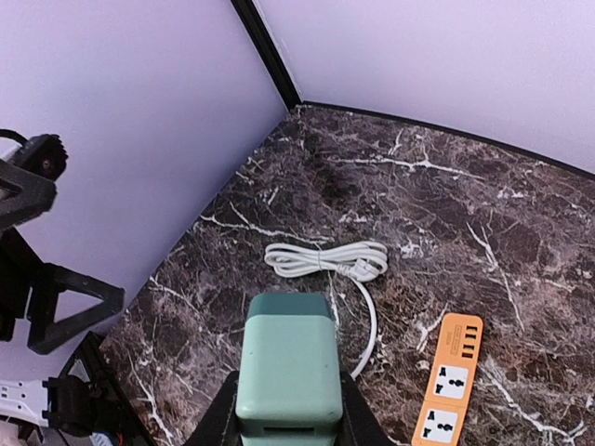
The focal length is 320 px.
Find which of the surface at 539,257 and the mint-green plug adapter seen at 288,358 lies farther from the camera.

I think the surface at 539,257.

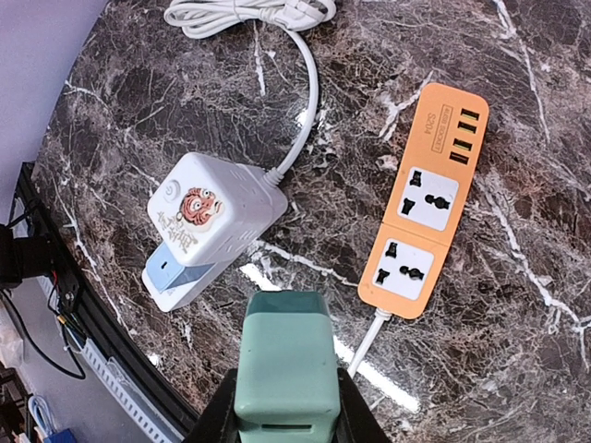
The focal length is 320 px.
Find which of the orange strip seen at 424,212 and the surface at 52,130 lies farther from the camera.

I think the surface at 52,130.

